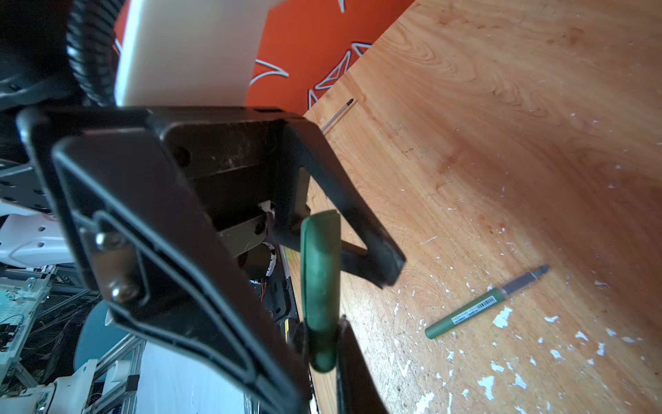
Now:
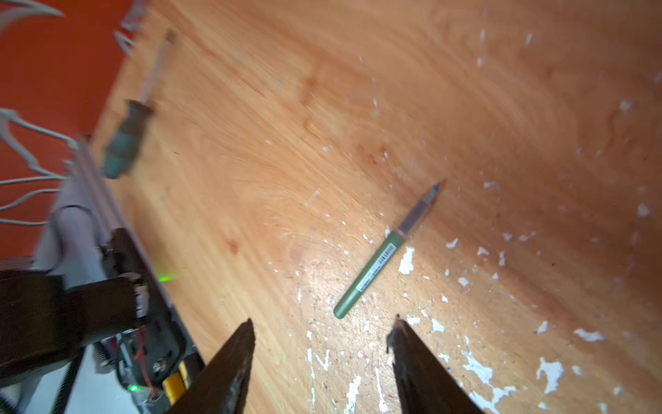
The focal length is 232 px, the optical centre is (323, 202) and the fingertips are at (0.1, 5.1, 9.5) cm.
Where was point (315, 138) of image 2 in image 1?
[443, 199]
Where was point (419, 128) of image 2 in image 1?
[539, 219]
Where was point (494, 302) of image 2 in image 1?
[585, 384]
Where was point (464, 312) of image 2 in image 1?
[550, 380]
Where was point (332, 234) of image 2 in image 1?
[439, 273]
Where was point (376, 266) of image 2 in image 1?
[473, 309]
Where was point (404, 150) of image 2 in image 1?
[521, 231]
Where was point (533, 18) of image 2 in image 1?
out of view
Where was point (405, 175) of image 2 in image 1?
[517, 250]
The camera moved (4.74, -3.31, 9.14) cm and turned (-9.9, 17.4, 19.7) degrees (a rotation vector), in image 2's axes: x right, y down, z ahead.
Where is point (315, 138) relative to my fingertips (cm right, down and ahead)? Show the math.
Match in image 1: (443, 199)
Lens distortion: small
Corrected for the turn = (443, 199) rotated by (9.9, -17.4, -19.7) degrees = (353, 135)
Parallax in x = 353 - 315 = 38 px
Pixels from centre = 353 - 323 = 30 px
Depth = (focal length * move right - pixels from centre * move ahead) / parallax = (232 * 4.74 - 30 * 9.14) / 38 = (1099.68 - 274.2) / 38 = 825.48 / 38 = 21.7 cm
Right of the camera ~ -0.8 cm
Down from the camera ~ -5.5 cm
From the fingertips = (right, down, depth) - fingertips = (-0.8, -5.5, 21.7) - (0.1, 5.1, 9.5) = (-0.9, -10.6, 12.2) cm
Between the fingers? no
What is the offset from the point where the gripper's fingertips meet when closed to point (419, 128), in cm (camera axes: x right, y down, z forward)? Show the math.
Match in image 1: (539, 219)
Lens distortion: small
Corrected for the turn = (539, 219) rotated by (9.9, -17.4, -19.7) degrees = (427, 129)
Parallax in x = 427 - 419 = 8 px, too small to triangulate
Depth by eye ~ 17.7 cm
Right of the camera ~ 7.3 cm
Down from the camera ~ -5.2 cm
From the fingertips = (right, down, depth) - fingertips = (7.3, -5.2, 17.7) - (0.1, 5.1, 9.5) = (7.2, -10.3, 8.2) cm
Between the fingers? no
